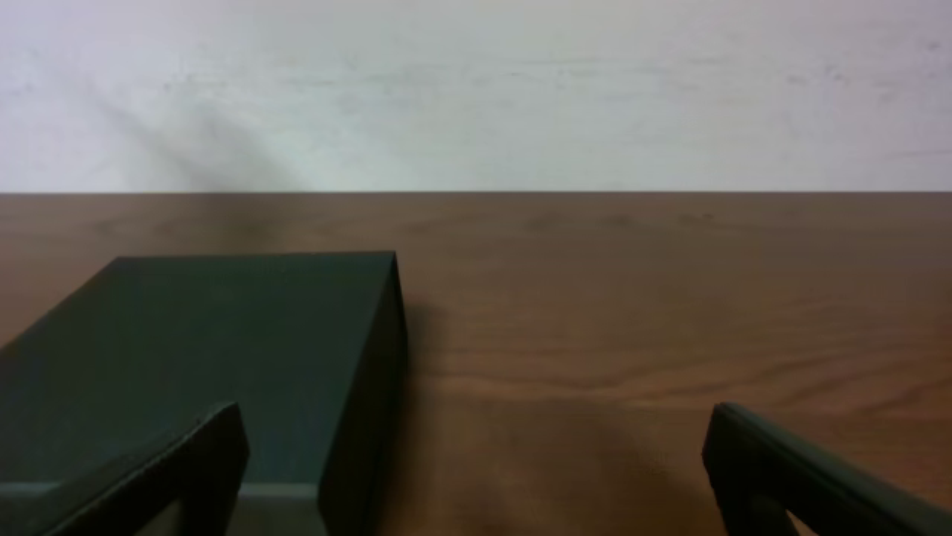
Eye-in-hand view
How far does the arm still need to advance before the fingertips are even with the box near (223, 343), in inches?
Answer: 5.7 in forward.
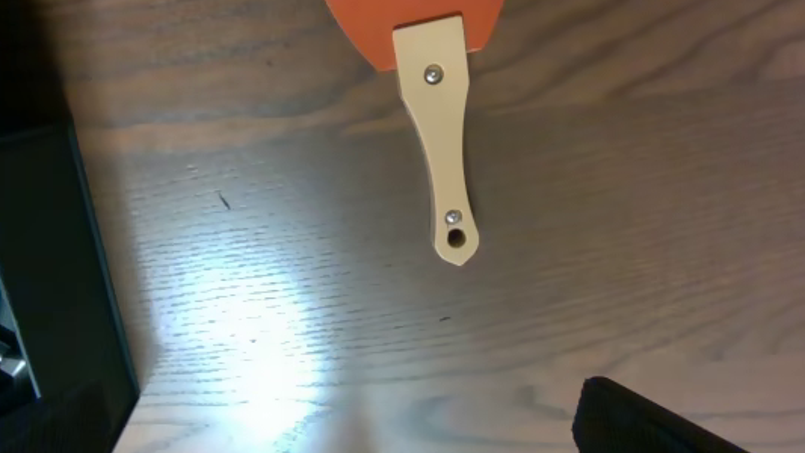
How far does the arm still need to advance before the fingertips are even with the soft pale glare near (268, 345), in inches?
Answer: 7.1 in forward.
